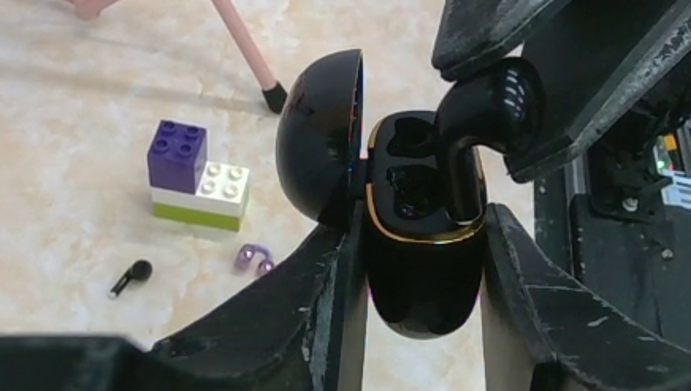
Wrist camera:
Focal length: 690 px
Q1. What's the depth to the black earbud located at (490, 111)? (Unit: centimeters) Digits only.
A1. 9.9

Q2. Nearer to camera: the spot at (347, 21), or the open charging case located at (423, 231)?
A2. open charging case located at (423, 231)

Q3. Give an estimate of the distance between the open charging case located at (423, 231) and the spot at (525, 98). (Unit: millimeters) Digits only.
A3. 30

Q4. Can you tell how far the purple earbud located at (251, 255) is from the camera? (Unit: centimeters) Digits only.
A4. 51.4

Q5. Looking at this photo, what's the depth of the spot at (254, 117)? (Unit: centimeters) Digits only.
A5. 60.4

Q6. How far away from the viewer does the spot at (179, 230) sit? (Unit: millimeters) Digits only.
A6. 531

